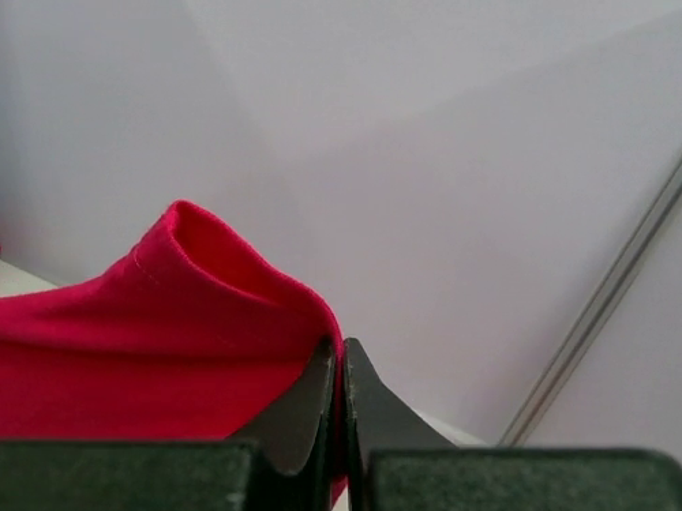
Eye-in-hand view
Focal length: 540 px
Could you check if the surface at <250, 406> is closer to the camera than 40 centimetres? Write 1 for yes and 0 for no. 1
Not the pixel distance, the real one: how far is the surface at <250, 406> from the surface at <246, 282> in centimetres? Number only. 3.6
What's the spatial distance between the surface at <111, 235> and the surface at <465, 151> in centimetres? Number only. 66.2
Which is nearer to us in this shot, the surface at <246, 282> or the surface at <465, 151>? surface at <246, 282>
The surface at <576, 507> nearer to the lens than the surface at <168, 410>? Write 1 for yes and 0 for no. 1
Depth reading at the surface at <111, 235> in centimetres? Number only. 100.9
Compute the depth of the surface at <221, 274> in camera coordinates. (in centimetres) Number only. 15.0
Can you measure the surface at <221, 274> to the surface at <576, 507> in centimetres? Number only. 12.9
